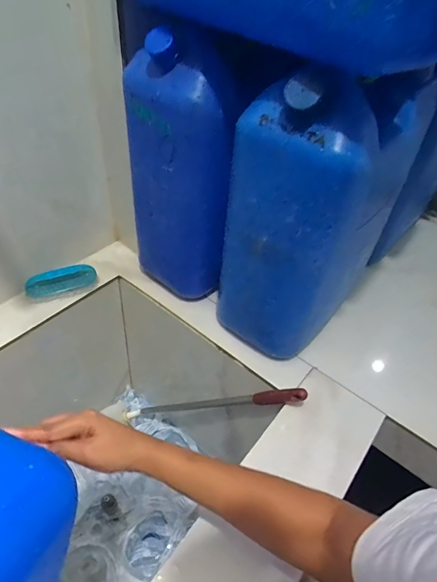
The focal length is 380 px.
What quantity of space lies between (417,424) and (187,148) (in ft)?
3.178

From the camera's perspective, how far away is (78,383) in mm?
902

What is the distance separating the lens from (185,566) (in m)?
0.438

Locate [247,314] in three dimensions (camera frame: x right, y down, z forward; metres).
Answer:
(0.045, 0.037, 0.582)

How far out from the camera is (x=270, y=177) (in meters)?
0.428

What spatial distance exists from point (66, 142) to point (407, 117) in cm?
52.4

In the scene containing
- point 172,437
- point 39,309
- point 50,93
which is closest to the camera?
point 50,93

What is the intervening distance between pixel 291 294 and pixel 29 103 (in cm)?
49.8

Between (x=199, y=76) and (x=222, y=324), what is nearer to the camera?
(x=199, y=76)

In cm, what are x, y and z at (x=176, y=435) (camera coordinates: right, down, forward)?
(-10.2, 34.8, 91.1)

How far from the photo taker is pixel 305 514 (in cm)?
35.8

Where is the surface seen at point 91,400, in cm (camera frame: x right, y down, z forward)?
(-30.9, 26.7, 92.0)

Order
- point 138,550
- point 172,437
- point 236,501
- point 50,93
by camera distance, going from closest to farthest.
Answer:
point 236,501 → point 50,93 → point 138,550 → point 172,437

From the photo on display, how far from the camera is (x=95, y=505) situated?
2.590 ft

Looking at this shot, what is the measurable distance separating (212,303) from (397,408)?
662 millimetres

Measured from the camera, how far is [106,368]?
3.019 feet

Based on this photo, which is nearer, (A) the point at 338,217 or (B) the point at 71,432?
(B) the point at 71,432

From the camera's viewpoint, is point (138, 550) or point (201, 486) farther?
point (138, 550)

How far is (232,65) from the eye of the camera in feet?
1.418

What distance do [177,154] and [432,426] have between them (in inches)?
38.17

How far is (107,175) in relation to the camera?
2.321ft

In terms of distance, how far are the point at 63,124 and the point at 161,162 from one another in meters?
0.220

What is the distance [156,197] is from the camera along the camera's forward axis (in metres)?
0.583
